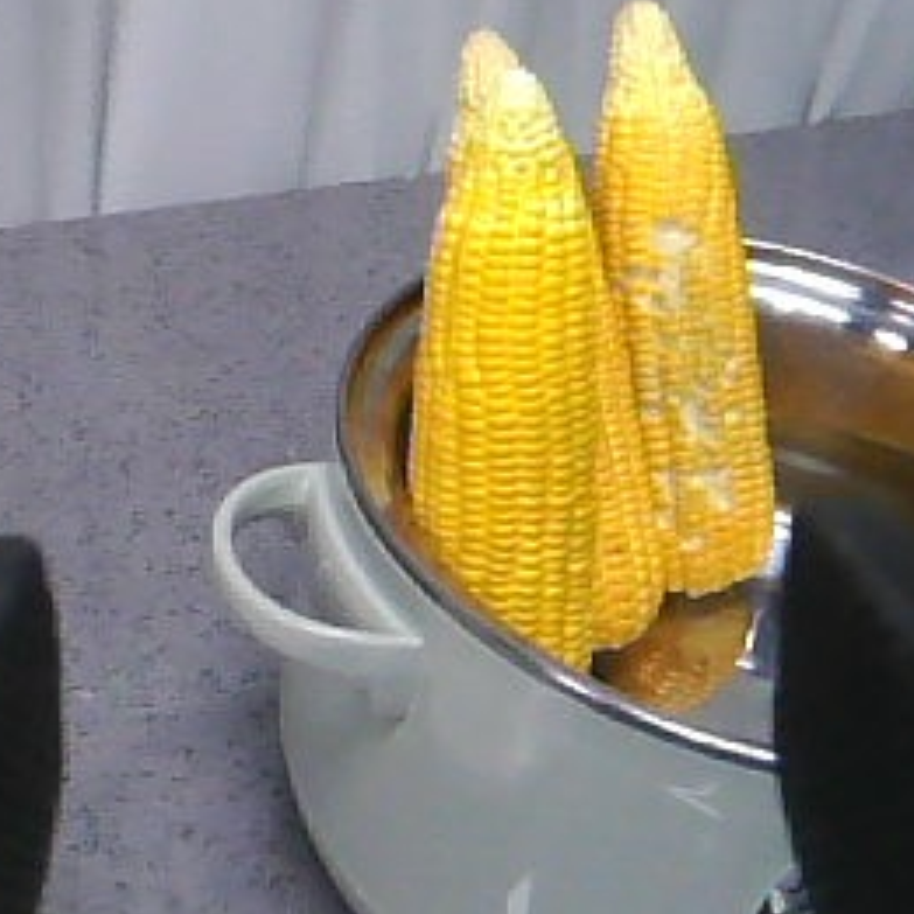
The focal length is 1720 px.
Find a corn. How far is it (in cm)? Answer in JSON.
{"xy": [667, 194], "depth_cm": 52.4}
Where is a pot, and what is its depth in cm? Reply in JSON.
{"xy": [558, 842], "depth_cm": 39.3}
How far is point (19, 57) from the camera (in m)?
0.76
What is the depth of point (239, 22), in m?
0.80
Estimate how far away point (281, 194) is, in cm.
86.8
